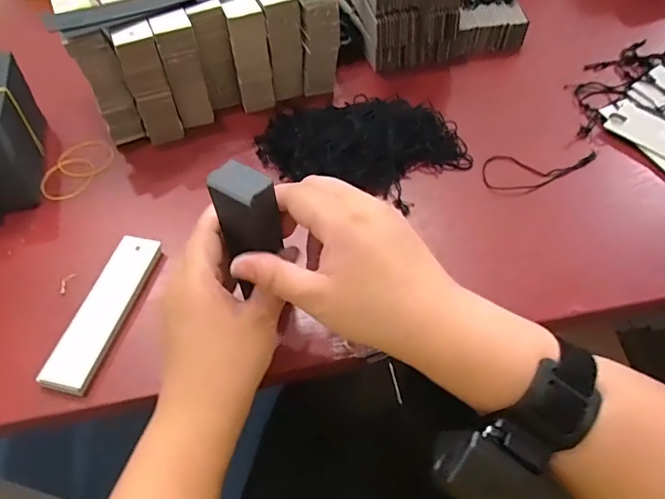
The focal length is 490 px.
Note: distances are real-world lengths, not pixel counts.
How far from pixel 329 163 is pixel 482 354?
0.23m

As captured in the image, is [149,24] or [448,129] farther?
[448,129]

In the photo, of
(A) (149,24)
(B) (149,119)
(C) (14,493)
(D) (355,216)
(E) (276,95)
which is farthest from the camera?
(C) (14,493)

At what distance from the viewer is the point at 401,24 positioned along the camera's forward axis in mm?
522

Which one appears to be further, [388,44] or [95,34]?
[388,44]

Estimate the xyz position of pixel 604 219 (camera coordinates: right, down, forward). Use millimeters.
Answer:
(295, -33, 531)

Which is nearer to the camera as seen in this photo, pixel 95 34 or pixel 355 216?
pixel 355 216

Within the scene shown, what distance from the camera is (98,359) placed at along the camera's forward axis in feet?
1.12

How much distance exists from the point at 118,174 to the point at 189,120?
0.09 m

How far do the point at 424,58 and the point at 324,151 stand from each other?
0.731 feet

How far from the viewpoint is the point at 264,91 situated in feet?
1.68

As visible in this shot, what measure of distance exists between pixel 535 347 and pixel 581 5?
706 millimetres

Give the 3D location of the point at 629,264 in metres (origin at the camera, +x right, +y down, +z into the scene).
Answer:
(0.325, 0.017, 0.535)

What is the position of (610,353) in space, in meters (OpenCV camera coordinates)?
(0.520, 0.194, 0.915)

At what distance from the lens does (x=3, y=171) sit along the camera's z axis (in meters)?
0.41

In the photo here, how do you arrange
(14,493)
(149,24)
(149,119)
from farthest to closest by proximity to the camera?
(14,493), (149,119), (149,24)

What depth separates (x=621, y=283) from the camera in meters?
0.55

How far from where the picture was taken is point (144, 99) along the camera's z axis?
454 mm

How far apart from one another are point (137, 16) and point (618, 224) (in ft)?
1.70

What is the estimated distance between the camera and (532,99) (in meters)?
0.57

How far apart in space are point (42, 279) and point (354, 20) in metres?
0.44

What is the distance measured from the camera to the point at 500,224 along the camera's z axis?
2.058 feet

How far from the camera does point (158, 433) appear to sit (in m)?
0.26
